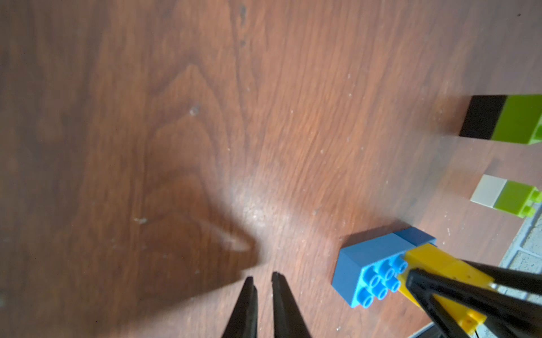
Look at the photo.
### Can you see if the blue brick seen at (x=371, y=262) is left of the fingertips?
no

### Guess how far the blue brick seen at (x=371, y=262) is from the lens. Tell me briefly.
It's 12.6cm away.

